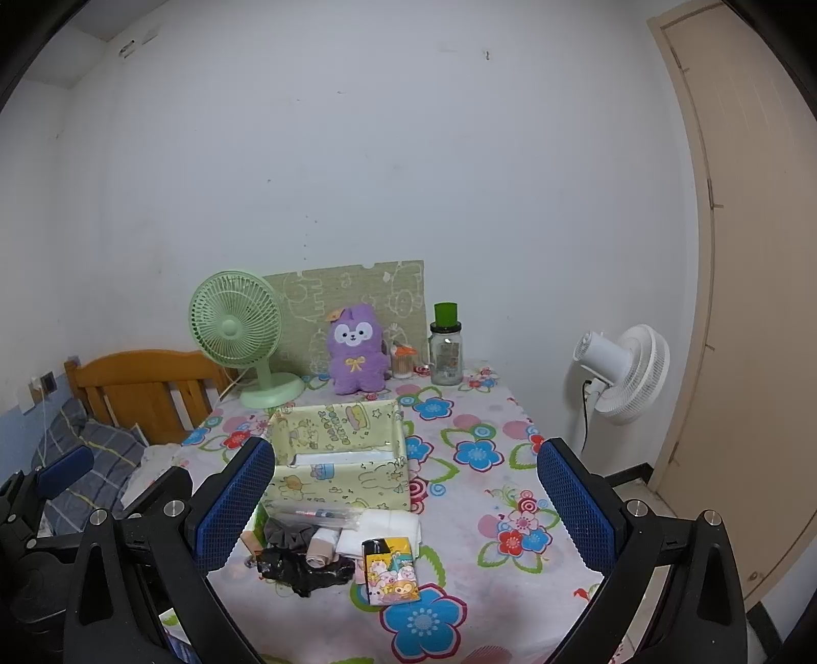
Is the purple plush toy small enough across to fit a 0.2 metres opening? yep
